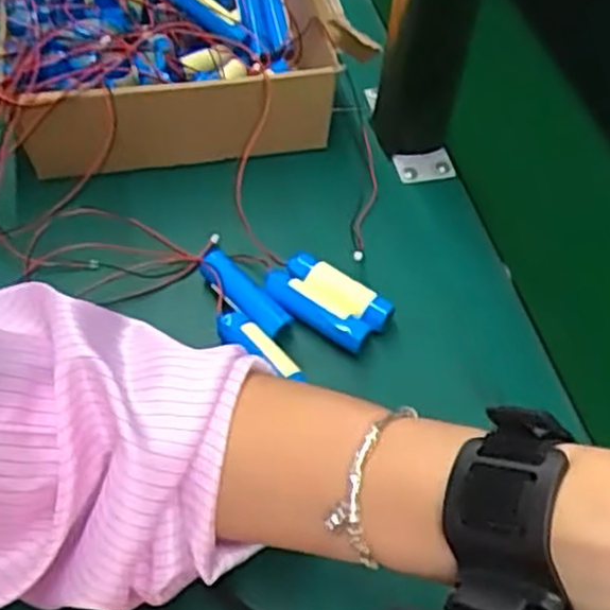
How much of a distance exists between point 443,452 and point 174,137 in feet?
1.009

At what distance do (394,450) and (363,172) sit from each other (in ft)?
0.927

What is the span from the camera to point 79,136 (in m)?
0.486

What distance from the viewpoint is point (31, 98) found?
0.452 metres

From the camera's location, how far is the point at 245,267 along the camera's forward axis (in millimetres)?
479

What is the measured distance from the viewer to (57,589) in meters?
0.316

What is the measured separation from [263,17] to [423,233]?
20.9 centimetres

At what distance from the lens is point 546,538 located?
23.1 centimetres

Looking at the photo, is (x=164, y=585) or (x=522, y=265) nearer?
(x=164, y=585)

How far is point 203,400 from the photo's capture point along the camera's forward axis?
1.026 ft

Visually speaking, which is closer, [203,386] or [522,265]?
[203,386]

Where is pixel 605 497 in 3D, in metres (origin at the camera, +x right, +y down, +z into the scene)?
(0.085, 0.054, 0.225)

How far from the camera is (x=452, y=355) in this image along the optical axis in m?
0.475

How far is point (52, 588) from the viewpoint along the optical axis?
1.053 feet

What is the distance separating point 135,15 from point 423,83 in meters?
0.202

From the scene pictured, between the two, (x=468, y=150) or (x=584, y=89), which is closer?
(x=468, y=150)

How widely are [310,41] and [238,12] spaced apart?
0.067 metres

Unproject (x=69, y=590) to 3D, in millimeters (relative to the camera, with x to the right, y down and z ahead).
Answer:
(-89, 108, 313)

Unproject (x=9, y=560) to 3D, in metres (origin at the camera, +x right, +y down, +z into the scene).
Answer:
(-0.116, 0.100, 0.323)

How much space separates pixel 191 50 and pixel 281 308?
0.214 m

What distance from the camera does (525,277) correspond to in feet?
1.951

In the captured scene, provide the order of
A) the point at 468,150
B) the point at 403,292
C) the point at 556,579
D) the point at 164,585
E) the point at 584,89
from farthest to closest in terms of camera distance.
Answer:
the point at 584,89, the point at 468,150, the point at 403,292, the point at 164,585, the point at 556,579

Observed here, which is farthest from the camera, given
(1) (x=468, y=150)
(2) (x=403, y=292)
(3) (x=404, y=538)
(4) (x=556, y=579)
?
(1) (x=468, y=150)
